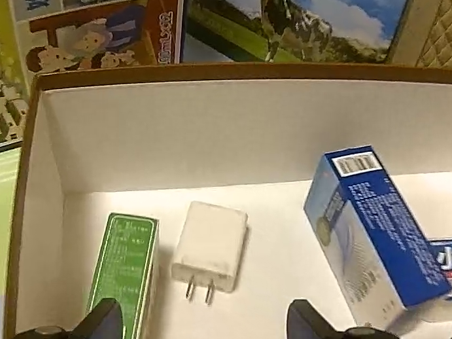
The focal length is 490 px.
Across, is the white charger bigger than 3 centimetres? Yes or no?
yes
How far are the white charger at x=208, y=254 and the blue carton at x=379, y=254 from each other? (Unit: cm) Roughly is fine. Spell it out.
eleven centimetres
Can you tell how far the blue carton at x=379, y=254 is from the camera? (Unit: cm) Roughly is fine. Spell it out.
twenty-seven centimetres
